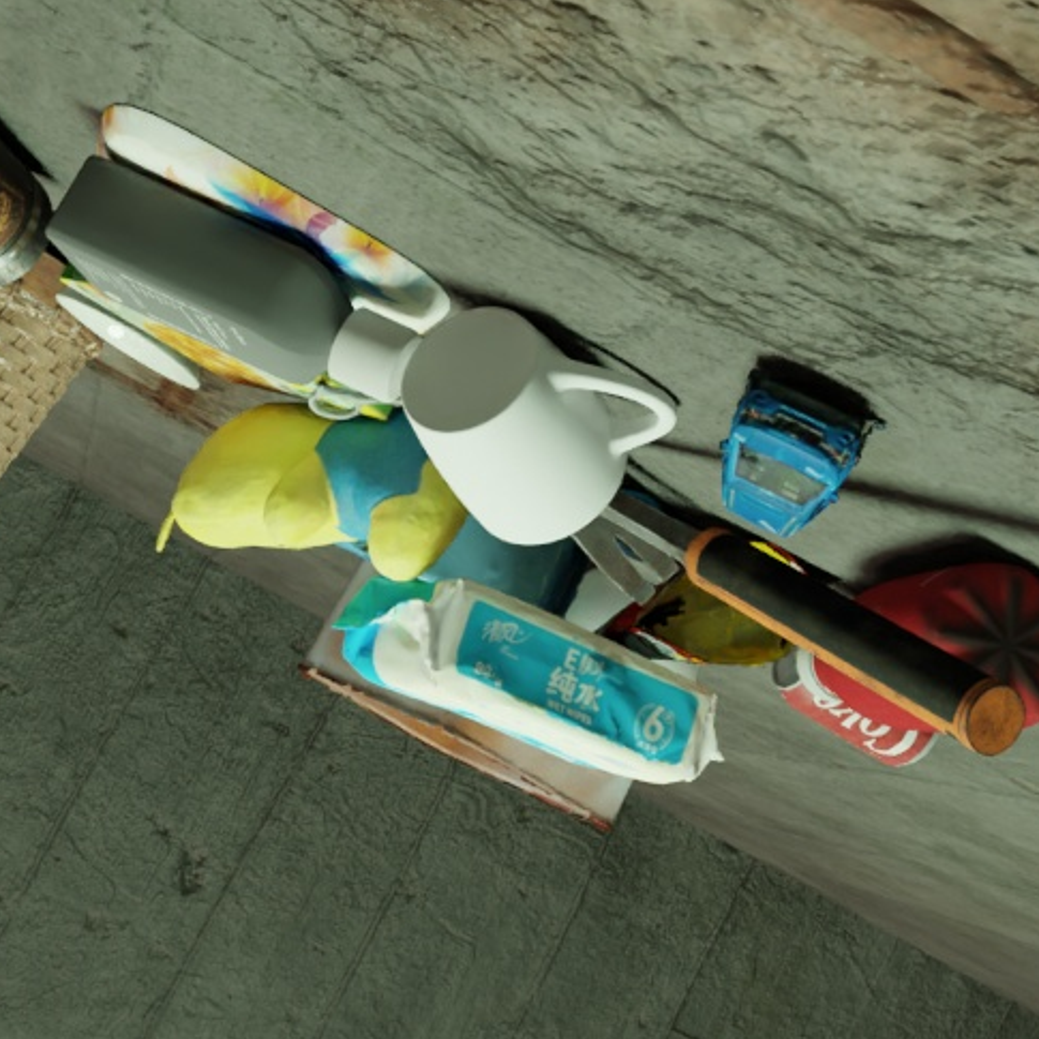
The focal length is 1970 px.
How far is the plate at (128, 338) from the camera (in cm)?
121.7
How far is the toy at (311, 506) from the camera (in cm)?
111.2
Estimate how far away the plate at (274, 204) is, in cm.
96.4
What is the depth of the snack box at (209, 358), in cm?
108.2
